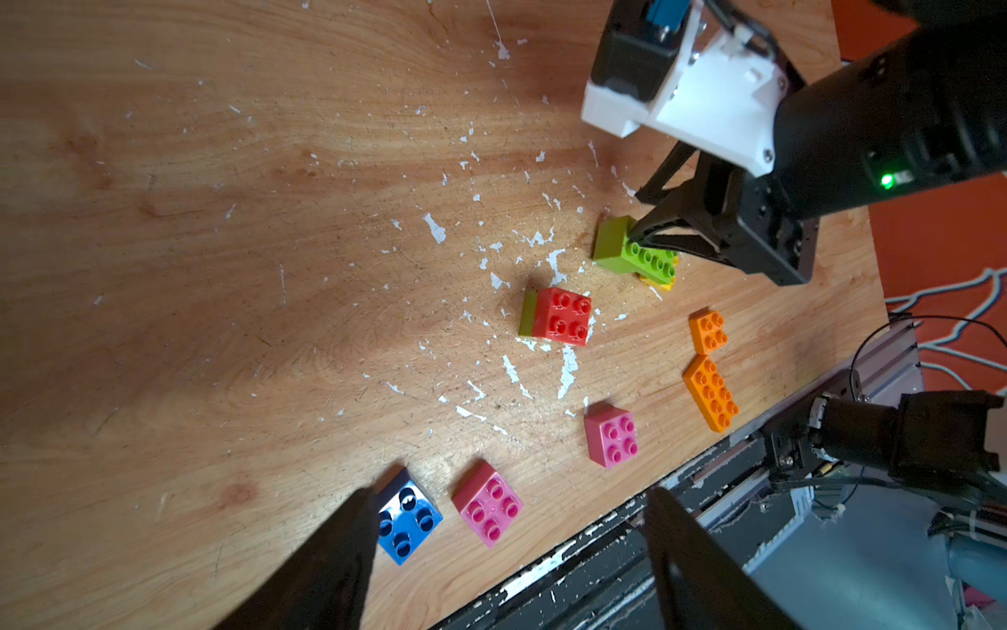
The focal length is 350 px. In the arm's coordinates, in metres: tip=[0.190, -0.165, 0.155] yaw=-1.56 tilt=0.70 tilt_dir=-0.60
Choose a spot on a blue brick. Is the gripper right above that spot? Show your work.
Blue brick: at (410, 517)
Spot straight below the gripper: (410, 409)
Offset right in the picture ≈ -0.002 m
Offset up in the picture ≈ -0.053 m
Picture right, in the arm's axes = (cos(yaw), sin(yaw)) = (cos(-1.56), sin(-1.56)) = (0.011, -1.000)
Picture up, in the arm's axes = (-sin(yaw), cos(yaw)) = (1.000, 0.011)
Move = offset right * picture right + offset up * picture up = -0.002 * (0.011, -1.000) + (-0.053) * (1.000, 0.011) = (-0.053, 0.001) m
Target = tip + move = (0.190, -0.165) + (-0.053, 0.001) = (0.137, -0.164) m
Distance to move = sqrt((-0.053)^2 + 0.001^2) = 0.053 m
Lined up (within 0.02 m)? 0.053 >= 0.02, so no
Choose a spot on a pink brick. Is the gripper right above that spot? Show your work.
Pink brick: at (488, 504)
Spot straight below the gripper: (410, 409)
Offset right in the picture ≈ 0.045 m
Offset up in the picture ≈ -0.054 m
Picture right, in the arm's axes = (cos(yaw), sin(yaw)) = (cos(-1.56), sin(-1.56)) = (0.011, -1.000)
Picture up, in the arm's axes = (-sin(yaw), cos(yaw)) = (1.000, 0.011)
Move = offset right * picture right + offset up * picture up = 0.045 * (0.011, -1.000) + (-0.054) * (1.000, 0.011) = (-0.054, -0.046) m
Target = tip + move = (0.190, -0.165) + (-0.054, -0.046) = (0.136, -0.211) m
Distance to move = sqrt((-0.054)^2 + (-0.046)^2) = 0.071 m
Lined up (within 0.02 m)? 0.071 >= 0.02, so no
